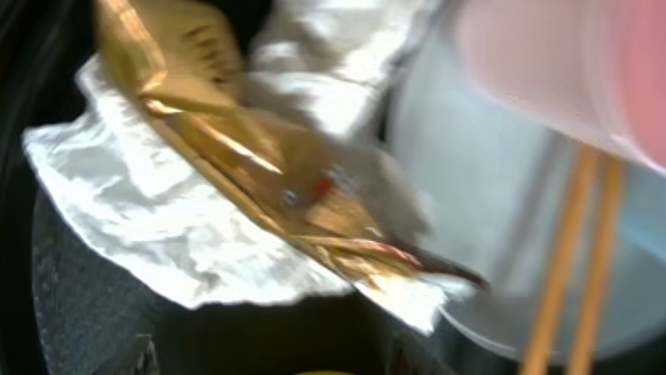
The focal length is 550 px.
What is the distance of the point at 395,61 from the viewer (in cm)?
19.1

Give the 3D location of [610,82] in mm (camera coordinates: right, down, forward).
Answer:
(65, -25, 134)

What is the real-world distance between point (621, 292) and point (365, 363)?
0.12 meters

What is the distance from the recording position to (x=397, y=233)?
0.588ft

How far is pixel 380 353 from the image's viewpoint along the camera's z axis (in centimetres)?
24.1

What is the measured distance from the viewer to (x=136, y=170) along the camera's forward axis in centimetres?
16.6

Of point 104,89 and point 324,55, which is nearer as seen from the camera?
point 104,89

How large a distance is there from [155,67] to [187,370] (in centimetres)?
12.9

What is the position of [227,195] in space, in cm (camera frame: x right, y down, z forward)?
(-3.0, 0.2, 15.6)

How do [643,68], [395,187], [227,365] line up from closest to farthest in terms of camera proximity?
[643,68]
[395,187]
[227,365]

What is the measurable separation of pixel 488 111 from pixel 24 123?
16.9cm

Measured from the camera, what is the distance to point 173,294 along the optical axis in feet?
0.60

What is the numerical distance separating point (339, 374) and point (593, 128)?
0.14 m

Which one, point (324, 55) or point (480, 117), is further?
point (480, 117)

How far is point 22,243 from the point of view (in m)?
0.18

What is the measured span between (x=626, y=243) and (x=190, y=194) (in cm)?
19.8

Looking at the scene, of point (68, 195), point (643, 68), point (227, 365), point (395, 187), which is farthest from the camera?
point (227, 365)

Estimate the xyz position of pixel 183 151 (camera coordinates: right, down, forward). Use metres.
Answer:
(-0.041, -0.010, 0.149)

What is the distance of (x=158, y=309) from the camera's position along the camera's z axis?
20.2 centimetres

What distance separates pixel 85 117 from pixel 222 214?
5.3 cm

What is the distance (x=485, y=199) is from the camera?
0.23 meters

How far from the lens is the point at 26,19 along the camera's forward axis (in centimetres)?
15.9

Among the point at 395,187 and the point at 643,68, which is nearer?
the point at 643,68
